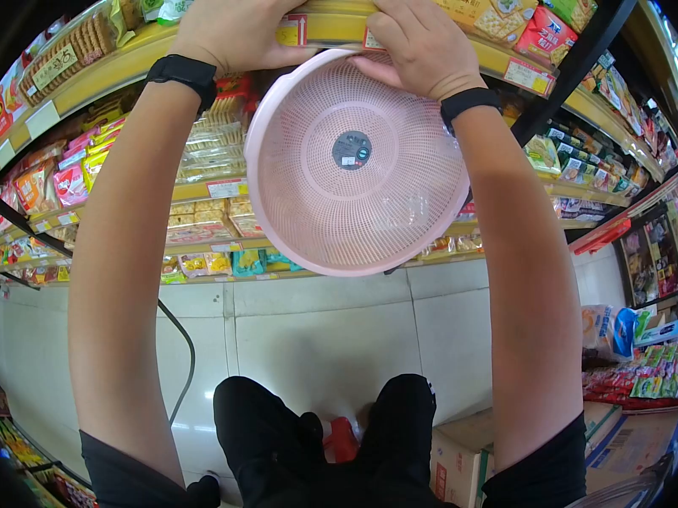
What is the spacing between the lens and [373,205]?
0.423 metres

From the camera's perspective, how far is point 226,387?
0.536m

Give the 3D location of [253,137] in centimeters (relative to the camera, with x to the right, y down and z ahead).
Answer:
(-8.6, -11.6, 23.2)

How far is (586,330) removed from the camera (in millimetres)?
832

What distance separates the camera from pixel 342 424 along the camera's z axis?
0.857m

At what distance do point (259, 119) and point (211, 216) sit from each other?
1.176 feet

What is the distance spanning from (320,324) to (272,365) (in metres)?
0.259

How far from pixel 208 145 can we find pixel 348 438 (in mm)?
957

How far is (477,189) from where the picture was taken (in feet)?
0.665

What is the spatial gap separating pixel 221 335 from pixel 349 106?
98.1 cm

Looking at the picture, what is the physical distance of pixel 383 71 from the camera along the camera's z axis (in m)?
0.228

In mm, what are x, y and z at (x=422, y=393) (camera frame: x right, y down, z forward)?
(224, 378, 606)

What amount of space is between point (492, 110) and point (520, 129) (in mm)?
208

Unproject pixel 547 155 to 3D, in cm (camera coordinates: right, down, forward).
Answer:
(50.7, -23.8, 44.7)

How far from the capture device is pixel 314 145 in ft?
1.158

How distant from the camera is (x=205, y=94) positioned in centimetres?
16.5

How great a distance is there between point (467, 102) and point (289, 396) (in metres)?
1.064

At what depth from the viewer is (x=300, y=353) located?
3.183ft
